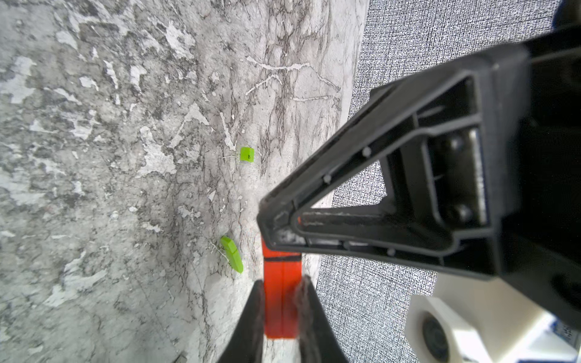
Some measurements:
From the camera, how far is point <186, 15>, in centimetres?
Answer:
19.7cm
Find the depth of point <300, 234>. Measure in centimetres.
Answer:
8.4cm
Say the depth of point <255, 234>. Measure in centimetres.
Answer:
33.9cm
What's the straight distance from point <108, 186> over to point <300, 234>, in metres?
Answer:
0.177m
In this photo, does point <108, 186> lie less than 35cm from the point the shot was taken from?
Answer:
Yes
